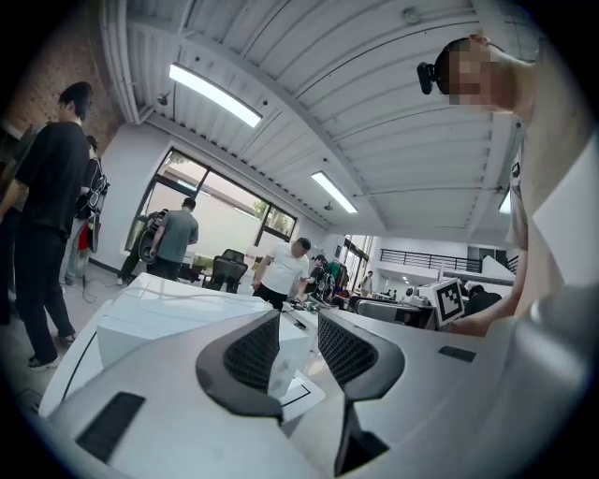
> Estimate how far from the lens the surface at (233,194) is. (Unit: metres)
3.04
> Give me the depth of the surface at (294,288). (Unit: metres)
1.82
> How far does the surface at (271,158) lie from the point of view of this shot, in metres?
2.40
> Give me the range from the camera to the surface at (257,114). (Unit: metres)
1.21
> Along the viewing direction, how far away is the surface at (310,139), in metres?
1.77
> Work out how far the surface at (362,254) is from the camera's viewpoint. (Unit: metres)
4.71
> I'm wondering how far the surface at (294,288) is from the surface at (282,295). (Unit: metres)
0.20
